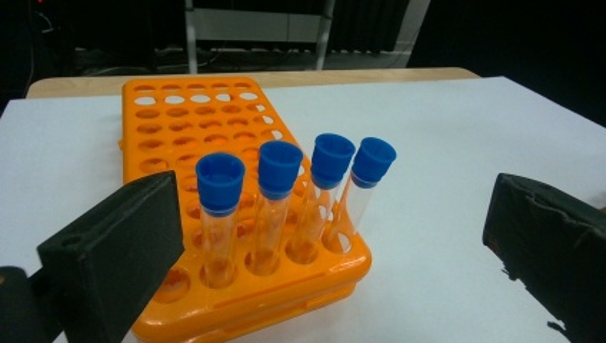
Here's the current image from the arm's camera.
[request] For my depth test, please say which of the orange perforated plastic rack at <192, 117> and the blue-capped tube at <333, 149> is the farther object. Reply in plain English.
[reply] the orange perforated plastic rack
[request] Width across the blue cap at <219, 167>, please. Reply in plain English.
[reply] I'd estimate 1.4 centimeters.
[request] The blue cap at <219, 167>: how long? Reply in plain English.
[reply] 2.2 centimeters.
